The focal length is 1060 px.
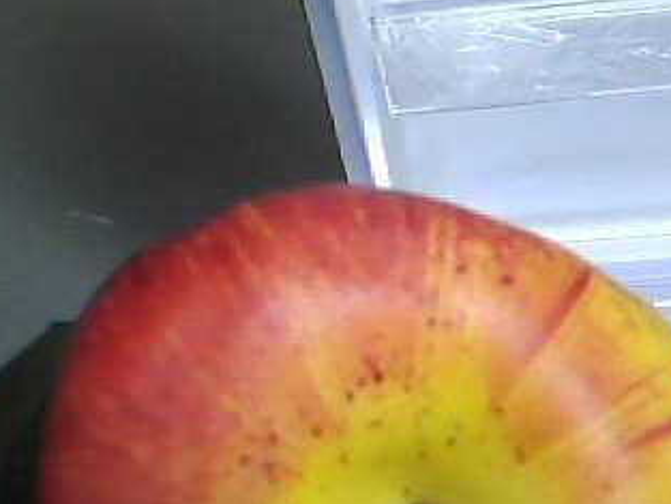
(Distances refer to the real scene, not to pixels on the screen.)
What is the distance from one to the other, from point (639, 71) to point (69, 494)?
0.471m

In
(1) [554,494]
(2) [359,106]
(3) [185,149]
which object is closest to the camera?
(1) [554,494]

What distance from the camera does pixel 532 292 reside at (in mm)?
99

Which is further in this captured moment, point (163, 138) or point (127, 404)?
point (163, 138)

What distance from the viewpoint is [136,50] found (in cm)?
152.1

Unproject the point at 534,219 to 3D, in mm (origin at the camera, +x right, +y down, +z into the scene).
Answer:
(144, -23, 765)

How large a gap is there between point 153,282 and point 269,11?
55.59 inches

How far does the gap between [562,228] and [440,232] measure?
689 millimetres

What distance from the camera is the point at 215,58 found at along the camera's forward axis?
1.499 meters

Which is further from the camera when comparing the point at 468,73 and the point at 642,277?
the point at 642,277

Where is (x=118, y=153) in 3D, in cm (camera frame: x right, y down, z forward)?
(-29.1, -13.4, 144.0)

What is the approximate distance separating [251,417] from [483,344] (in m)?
0.021

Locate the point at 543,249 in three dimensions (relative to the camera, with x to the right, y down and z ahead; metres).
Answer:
(0.021, 0.000, 0.105)

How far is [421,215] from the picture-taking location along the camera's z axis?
0.103 m

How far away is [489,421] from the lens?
95mm

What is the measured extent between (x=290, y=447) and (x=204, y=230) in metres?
0.024

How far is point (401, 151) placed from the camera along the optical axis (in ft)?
2.197

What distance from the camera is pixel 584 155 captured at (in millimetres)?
697

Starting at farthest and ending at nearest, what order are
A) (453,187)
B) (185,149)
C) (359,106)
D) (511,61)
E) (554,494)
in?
(185,149) > (453,187) > (359,106) > (511,61) > (554,494)

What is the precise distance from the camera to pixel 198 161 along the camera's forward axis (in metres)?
1.411

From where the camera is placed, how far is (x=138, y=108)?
4.841 ft

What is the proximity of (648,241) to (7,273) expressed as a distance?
2.855 ft

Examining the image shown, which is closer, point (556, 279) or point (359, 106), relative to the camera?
point (556, 279)
